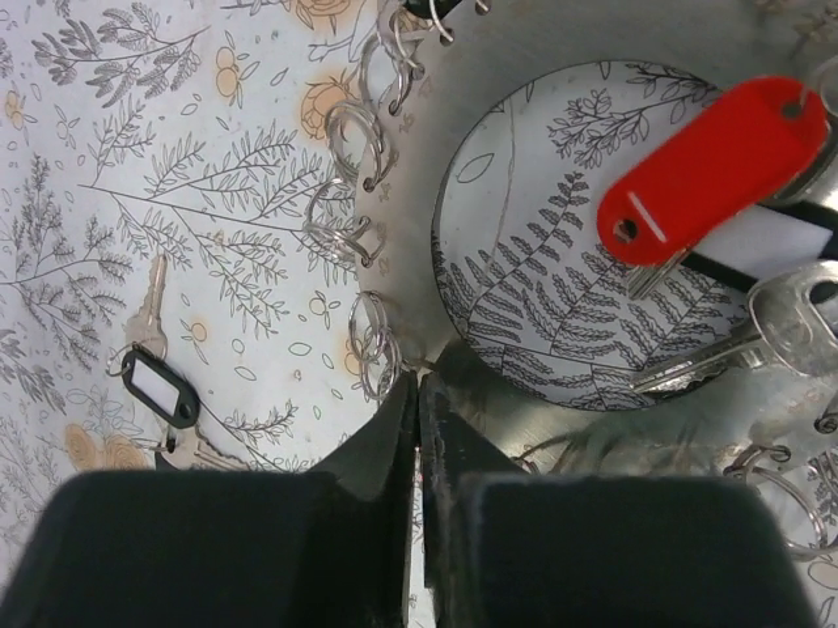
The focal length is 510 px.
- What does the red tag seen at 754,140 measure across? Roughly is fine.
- around 2 centimeters
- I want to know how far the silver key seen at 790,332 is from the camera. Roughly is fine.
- around 11 centimeters
